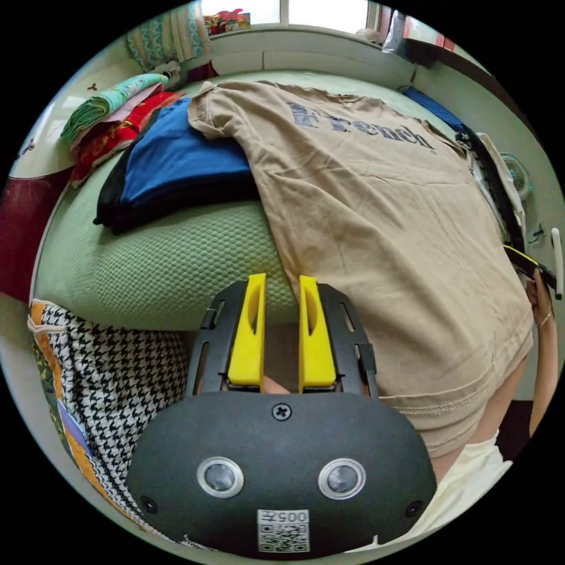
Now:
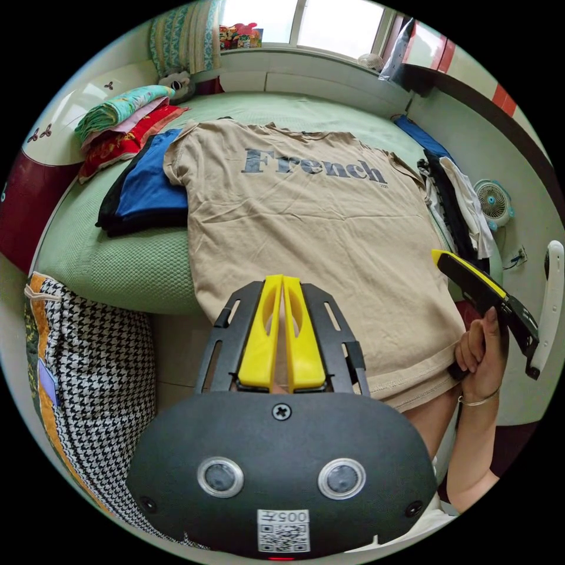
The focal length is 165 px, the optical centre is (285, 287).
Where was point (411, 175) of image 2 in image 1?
[448, 143]
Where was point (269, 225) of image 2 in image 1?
[360, 185]
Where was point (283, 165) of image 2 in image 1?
[335, 123]
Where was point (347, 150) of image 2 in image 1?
[384, 115]
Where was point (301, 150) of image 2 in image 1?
[344, 111]
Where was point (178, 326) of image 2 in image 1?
hidden
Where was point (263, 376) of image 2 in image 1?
moved
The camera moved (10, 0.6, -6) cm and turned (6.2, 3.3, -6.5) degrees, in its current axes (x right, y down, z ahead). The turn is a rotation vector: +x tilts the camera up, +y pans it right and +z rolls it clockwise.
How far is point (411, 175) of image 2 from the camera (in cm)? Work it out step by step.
Same point in image 1: (448, 143)
Lens distortion: too large to triangulate
Depth ≈ 31.9 cm
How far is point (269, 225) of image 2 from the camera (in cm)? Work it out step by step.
Same point in image 1: (360, 185)
Lens distortion: too large to triangulate
Depth ≈ 22.0 cm
